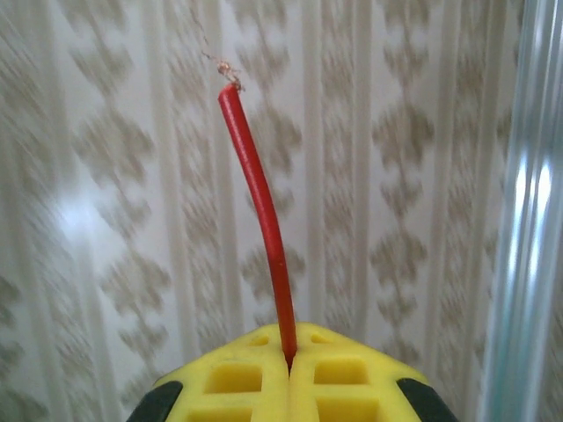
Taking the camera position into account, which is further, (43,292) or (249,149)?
(43,292)

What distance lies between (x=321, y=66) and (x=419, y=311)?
0.30 m

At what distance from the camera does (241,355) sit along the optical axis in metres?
0.07

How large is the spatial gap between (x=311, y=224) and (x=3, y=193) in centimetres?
29.0

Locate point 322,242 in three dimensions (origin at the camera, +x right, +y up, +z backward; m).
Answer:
(0.041, -0.033, -0.366)

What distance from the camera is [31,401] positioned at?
35.4 centimetres

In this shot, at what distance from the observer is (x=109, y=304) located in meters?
0.34

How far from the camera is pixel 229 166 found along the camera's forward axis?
333 mm

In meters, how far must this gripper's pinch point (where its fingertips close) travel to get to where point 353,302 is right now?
0.31

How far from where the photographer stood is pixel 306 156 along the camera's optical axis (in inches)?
13.49

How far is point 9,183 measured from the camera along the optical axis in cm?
30.6

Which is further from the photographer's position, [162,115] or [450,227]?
[450,227]

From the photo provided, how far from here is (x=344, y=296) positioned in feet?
1.26

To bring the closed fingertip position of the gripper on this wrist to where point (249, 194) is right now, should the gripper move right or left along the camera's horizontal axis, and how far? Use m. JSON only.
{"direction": "left", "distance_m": 0.036}

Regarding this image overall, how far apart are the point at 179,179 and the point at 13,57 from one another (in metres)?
0.17

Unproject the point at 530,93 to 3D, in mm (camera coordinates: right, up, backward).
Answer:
(255, 121, -351)

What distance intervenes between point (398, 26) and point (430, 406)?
0.35m

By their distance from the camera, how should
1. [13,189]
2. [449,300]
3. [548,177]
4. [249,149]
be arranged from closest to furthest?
1. [249,149]
2. [13,189]
3. [548,177]
4. [449,300]

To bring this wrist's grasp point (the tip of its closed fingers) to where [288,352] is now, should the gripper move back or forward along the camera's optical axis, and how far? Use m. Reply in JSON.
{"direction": "back", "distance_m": 0.019}

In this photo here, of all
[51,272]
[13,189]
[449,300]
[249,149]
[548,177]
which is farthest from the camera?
[449,300]

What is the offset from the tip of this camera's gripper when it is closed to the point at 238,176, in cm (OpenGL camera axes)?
(-4.5, 6.9, -24.4)

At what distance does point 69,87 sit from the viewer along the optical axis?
0.973 ft

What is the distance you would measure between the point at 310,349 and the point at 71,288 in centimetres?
34.1

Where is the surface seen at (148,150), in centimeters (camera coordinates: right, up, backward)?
(-12.6, 5.6, -31.9)

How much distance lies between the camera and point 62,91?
29.7cm

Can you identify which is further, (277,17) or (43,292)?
(43,292)

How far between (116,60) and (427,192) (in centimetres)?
33.0
